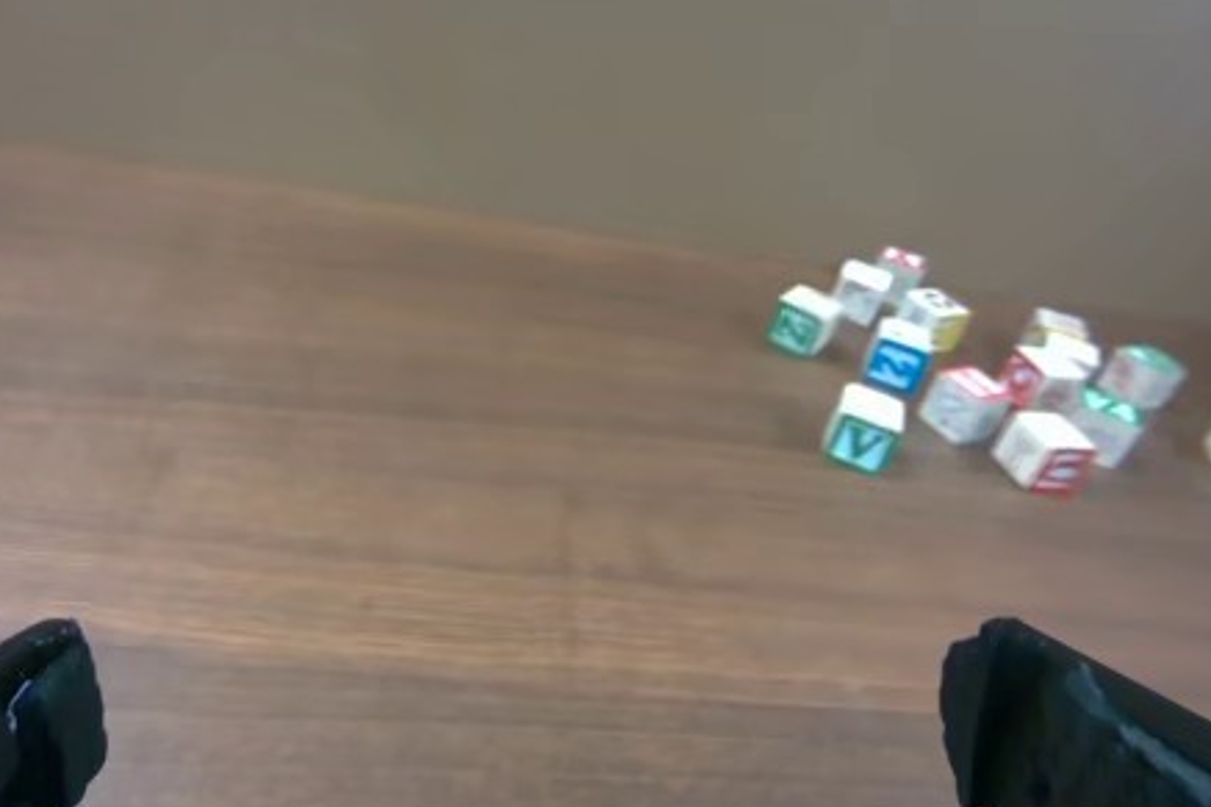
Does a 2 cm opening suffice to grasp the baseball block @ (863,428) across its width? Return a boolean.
false
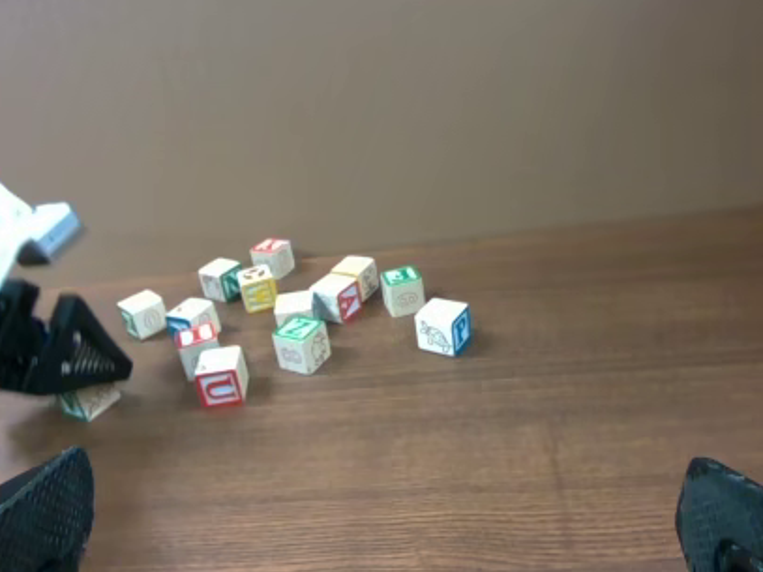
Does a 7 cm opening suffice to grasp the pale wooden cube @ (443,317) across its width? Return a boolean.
true
